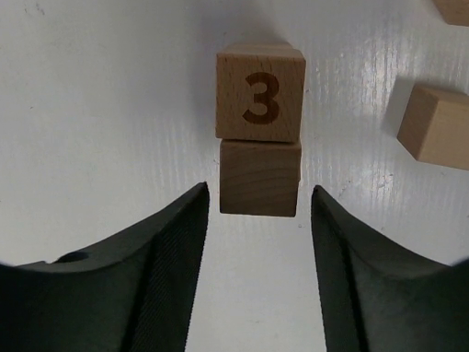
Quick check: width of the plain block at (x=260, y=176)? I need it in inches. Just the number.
1.2
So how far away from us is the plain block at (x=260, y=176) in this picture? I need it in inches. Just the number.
5.3
